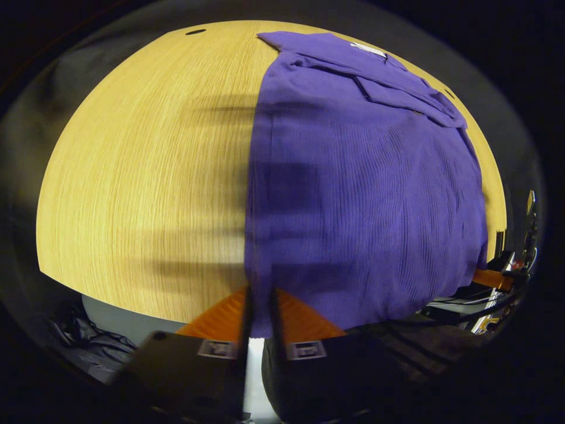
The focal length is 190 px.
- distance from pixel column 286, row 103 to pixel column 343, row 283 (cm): 20.6
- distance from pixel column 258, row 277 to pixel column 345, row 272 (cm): 7.5
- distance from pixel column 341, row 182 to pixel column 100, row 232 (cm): 24.9
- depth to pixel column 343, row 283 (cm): 14.9
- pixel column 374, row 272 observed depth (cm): 15.4
